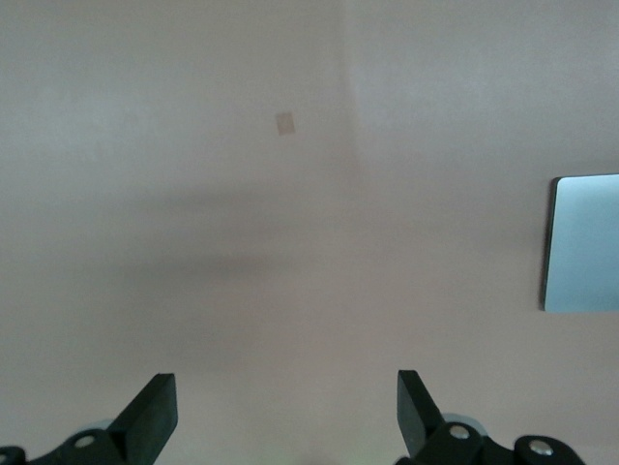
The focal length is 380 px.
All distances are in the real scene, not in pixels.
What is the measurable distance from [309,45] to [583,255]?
1.637ft

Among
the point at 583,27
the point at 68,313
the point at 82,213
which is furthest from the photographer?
the point at 68,313

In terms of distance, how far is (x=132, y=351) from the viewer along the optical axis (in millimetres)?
635

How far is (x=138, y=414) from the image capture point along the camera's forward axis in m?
0.12

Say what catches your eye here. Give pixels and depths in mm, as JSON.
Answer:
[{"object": "laptop", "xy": [583, 242], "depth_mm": 549}]

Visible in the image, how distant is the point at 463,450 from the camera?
0.10m

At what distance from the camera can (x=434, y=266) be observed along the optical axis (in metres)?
0.57

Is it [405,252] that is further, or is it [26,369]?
[26,369]

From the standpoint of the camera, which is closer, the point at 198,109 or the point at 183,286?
the point at 198,109

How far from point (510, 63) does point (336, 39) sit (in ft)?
0.77

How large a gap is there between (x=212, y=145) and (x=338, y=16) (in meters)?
0.24

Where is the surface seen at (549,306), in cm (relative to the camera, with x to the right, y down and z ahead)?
(36.9, 10.9, 57.8)

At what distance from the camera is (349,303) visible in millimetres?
595

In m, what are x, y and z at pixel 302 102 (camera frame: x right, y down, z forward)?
(-0.014, -0.186, 0.518)

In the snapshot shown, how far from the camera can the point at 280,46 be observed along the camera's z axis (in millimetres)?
500

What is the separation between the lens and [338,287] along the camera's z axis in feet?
1.93

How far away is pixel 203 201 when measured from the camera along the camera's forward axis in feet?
1.84

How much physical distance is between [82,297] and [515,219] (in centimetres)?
69.1
